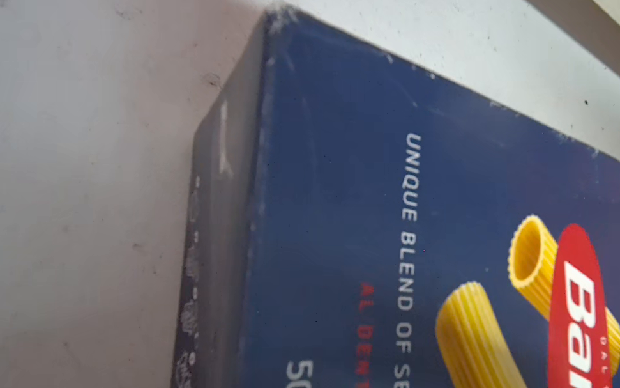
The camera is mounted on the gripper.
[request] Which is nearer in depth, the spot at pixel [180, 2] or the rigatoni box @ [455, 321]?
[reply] rigatoni box @ [455, 321]
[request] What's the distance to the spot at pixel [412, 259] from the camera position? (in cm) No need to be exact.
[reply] 9
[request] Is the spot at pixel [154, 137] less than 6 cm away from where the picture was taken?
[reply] No.
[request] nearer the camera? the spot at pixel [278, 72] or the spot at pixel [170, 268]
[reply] spot at pixel [278, 72]
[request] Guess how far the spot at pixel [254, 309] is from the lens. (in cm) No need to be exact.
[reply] 7
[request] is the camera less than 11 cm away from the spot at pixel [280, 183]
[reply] Yes.
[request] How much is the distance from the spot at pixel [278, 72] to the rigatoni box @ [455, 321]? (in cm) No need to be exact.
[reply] 6
